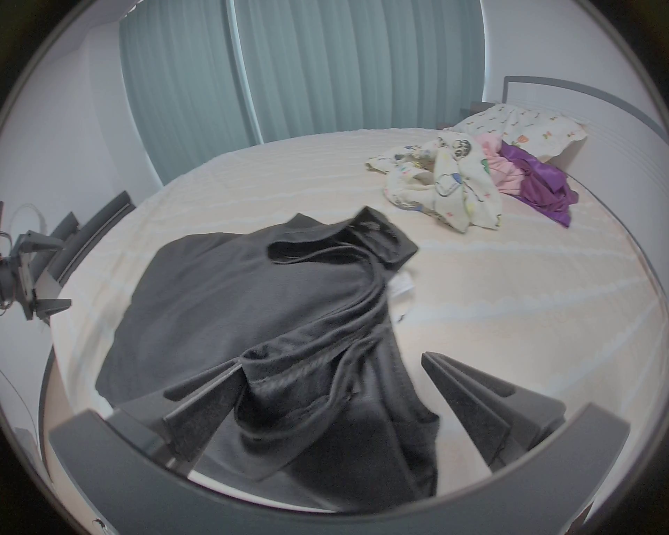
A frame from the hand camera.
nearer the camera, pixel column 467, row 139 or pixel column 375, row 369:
Pixel column 375, row 369
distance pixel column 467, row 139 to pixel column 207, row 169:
1.088m
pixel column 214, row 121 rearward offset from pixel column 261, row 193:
0.777m
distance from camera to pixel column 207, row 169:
0.759m
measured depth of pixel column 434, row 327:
0.121m
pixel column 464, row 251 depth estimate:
0.168m
